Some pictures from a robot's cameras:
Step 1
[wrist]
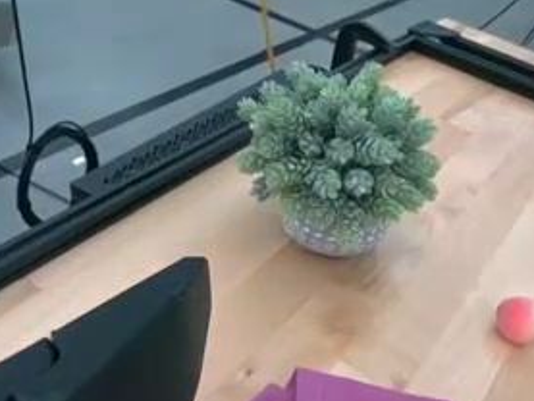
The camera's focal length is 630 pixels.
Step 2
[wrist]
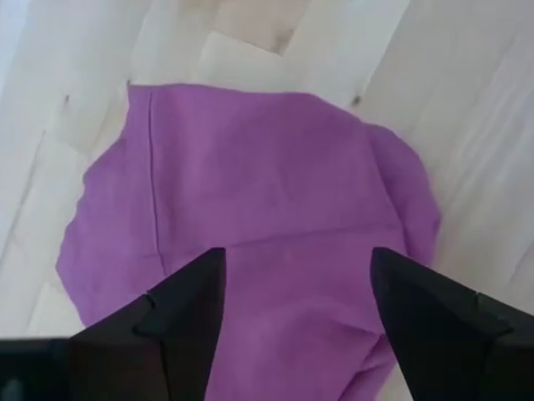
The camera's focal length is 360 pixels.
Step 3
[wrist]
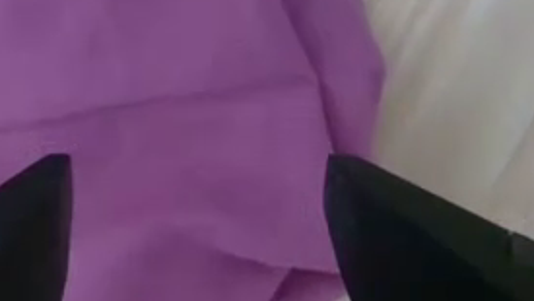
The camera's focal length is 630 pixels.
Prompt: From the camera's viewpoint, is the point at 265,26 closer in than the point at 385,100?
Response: yes

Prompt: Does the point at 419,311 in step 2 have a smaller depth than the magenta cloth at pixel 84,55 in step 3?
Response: yes

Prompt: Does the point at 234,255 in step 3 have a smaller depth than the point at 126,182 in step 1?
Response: yes

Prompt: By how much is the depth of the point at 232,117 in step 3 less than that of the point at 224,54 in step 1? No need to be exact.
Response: 8 ft

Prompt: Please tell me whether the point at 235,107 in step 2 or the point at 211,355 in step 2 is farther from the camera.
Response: the point at 235,107 in step 2

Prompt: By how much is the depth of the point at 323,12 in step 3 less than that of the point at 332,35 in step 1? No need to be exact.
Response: 9 ft

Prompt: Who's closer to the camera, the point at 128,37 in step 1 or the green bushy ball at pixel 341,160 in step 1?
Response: the green bushy ball at pixel 341,160 in step 1

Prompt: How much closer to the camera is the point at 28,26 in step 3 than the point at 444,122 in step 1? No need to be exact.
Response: 2 ft

